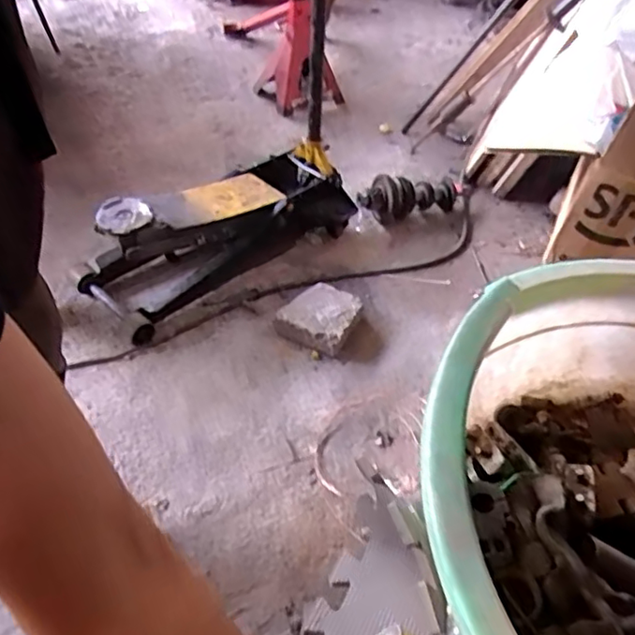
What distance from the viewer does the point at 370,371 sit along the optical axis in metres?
1.268

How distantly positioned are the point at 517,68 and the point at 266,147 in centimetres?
82.9

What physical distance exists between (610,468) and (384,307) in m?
0.819

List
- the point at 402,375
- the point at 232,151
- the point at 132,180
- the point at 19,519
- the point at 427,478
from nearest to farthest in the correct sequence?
the point at 19,519, the point at 427,478, the point at 402,375, the point at 132,180, the point at 232,151

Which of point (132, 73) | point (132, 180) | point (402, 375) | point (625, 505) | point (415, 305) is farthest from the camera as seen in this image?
point (132, 73)

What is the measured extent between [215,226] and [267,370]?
33.9 centimetres

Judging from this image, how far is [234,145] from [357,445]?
1184 mm

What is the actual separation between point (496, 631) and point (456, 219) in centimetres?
140.3

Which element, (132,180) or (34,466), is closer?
(34,466)

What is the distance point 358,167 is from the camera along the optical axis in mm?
1978

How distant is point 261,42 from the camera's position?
250.9 cm

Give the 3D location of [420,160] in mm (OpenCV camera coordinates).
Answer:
(338, -517, 1960)

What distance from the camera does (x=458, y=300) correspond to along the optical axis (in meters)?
1.459

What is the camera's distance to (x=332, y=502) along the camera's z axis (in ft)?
3.379

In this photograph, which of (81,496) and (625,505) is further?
(625,505)

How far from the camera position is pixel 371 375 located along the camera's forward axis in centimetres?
126.2

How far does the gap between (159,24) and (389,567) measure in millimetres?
2585

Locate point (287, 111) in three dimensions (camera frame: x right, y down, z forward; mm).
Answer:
(-102, -711, 2058)

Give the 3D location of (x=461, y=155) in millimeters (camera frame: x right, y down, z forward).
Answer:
(477, -537, 1976)

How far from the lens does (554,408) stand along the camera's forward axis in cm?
73.2

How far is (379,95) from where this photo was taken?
93.10 inches

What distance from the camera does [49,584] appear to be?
0.227 meters

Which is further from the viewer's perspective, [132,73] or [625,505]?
[132,73]
